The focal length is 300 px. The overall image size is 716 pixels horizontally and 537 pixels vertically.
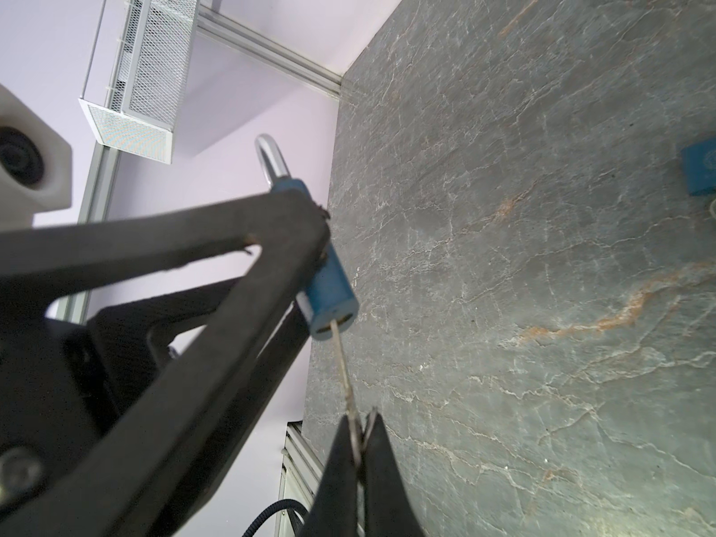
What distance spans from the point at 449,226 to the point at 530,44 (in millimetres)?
164

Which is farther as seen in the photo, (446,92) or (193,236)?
(446,92)

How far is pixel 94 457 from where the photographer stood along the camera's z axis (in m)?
0.047

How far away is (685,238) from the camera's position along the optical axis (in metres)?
0.163

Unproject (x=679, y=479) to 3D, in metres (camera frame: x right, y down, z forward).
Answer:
(0.164, 0.101, 0.156)

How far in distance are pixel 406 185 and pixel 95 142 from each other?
1.691 feet

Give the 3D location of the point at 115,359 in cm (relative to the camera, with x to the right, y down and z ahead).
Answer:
(-7.7, 2.7, 9.6)

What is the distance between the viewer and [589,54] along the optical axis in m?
0.216

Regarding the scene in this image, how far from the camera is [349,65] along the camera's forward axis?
653mm

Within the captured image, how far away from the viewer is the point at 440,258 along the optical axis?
0.322m

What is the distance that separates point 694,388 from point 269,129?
0.692 metres

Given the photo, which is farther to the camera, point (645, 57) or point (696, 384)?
point (645, 57)

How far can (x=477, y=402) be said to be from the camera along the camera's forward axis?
26.2 centimetres

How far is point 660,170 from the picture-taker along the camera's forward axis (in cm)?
17.5

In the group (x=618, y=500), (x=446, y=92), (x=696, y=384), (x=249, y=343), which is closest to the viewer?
(x=249, y=343)

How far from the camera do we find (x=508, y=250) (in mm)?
255

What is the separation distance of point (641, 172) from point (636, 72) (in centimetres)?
6.5

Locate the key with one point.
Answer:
(344, 372)
